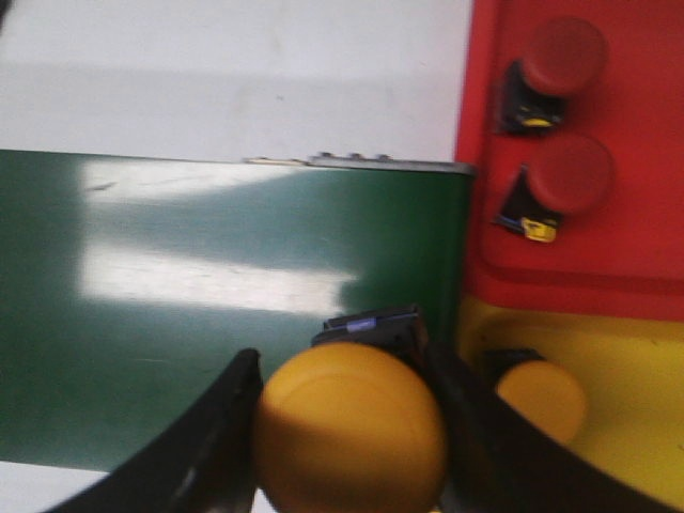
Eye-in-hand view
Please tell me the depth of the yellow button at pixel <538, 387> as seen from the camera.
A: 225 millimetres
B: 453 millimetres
A

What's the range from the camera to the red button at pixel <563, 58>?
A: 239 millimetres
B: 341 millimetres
A

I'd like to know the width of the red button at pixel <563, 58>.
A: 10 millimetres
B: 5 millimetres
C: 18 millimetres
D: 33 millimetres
D

